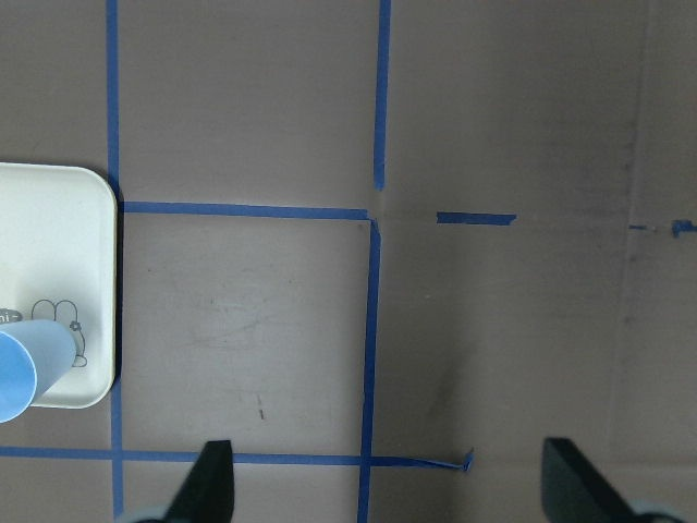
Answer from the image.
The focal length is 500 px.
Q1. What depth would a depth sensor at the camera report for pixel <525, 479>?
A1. Roughly 499 millimeters.

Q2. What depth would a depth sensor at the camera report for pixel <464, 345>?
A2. Roughly 482 millimeters.

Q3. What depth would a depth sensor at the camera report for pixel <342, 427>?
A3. Roughly 488 millimeters.

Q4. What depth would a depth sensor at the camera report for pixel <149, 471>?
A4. Roughly 489 millimeters.

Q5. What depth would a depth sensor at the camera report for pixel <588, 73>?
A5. Roughly 457 millimeters.

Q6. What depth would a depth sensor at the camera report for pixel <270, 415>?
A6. Roughly 486 millimeters.

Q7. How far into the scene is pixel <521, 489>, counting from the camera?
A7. Roughly 500 millimeters.

